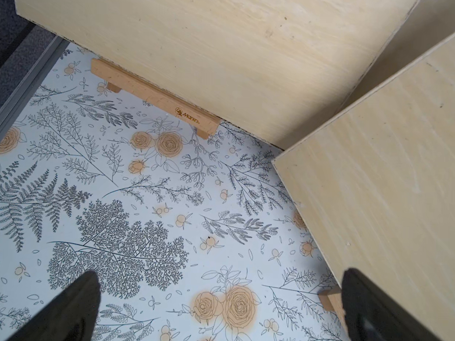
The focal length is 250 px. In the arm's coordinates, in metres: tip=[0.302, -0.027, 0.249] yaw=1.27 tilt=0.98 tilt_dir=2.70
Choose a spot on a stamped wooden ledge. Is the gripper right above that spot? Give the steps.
Stamped wooden ledge: pixel (155, 98)
Going straight down, the gripper lands at: (177, 282)
Offset right in the image ≈ -0.049 m
Offset up in the image ≈ 0.206 m
Image right, in the arm's axes = (cos(yaw), sin(yaw)) = (cos(1.27), sin(1.27)) = (0.296, 0.955)
Image up, in the arm's axes = (-sin(yaw), cos(yaw)) = (-0.955, 0.296)
Move = offset right × image right + offset up × image up = -0.049 × (0.296, 0.955) + 0.206 × (-0.955, 0.296) = (-0.211, 0.014) m
New position = tip + move = (0.302, -0.027) + (-0.211, 0.014) = (0.091, -0.013) m
Distance to move = √((-0.211)² + 0.014²) = 0.211 m
Lined up (within 0.02 m)? 0.211 ≥ 0.02, so no
